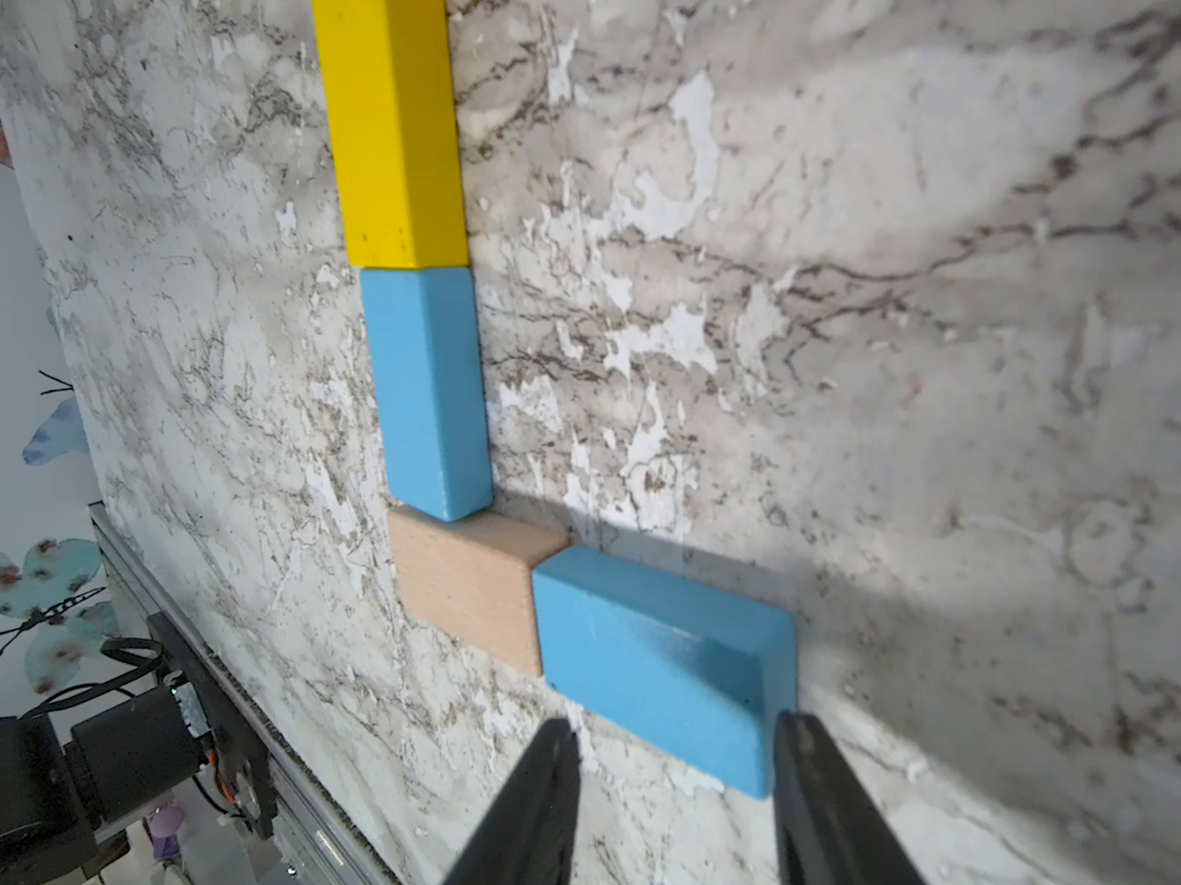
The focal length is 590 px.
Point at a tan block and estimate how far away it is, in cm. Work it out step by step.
Location: (462, 564)
Endpoints: (456, 635), (482, 512)
Apparent span = √((482 − 456)² + (635 − 512)²) = 126 px
Actual span ≈ 3.2 cm
Distance = focal length × actual span ÷ apparent span = 590 × 3.2 ÷ 126 = 15.0 cm
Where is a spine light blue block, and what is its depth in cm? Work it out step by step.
Location: (668, 655)
Endpoints: (635, 733), (684, 579)
Apparent span = √((684 − 635)² + (733 − 579)²) = 162 px
Actual span ≈ 3.0 cm
Distance = focal length × actual span ÷ apparent span = 590 × 3.0 ÷ 162 = 10.9 cm
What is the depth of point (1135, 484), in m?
0.074
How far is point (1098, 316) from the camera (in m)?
0.072
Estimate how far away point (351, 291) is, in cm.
18.1
